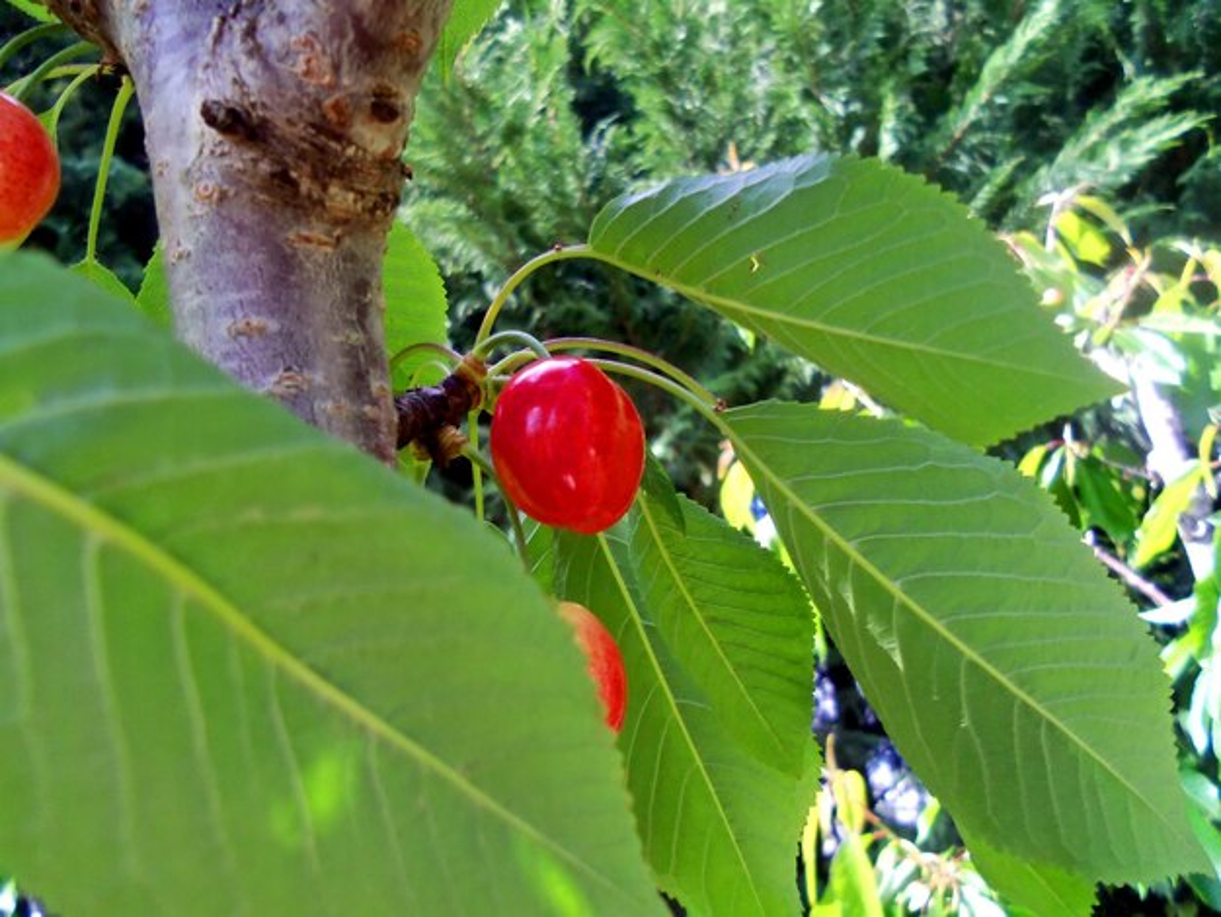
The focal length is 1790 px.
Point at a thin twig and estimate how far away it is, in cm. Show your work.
Position in the image: (1130, 576)
Edge pixels: (1087, 543), (1173, 603)
Apparent size = sqrt((1173 - 1087)^2 + (603 - 543)^2) = 105 px
Actual size ≈ 4.0 cm
Depth = focal length * actual size / apparent size = 1790 * 4.0 / 105 = 68.2 cm
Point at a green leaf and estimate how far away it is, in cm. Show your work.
Position in the image: (863, 285)
Edge pixels: (617, 199), (1112, 391)
Apparent size = sqrt((1112 - 617)^2 + (391 - 199)^2) = 531 px
Actual size ≈ 7.0 cm
Depth = focal length * actual size / apparent size = 1790 * 7.0 / 531 = 23.6 cm
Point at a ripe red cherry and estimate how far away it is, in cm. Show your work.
Position in the image: (568, 445)
Edge pixels: (537, 361), (599, 531)
Apparent size = sqrt((599 - 537)^2 + (531 - 361)^2) = 181 px
Actual size ≈ 2.3 cm
Depth = focal length * actual size / apparent size = 1790 * 2.3 / 181 = 22.7 cm
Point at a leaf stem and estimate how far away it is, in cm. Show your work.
Position in the image: (106, 164)
Edge pixels: (86, 260), (125, 77)
Apparent size = sqrt((125 - 86)^2 + (260 - 77)^2) = 187 px
Actual size ≈ 2.6 cm
Depth = focal length * actual size / apparent size = 1790 * 2.6 / 187 = 24.9 cm
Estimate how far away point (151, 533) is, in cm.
13.9
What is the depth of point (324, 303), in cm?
18.9
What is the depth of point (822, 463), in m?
0.247
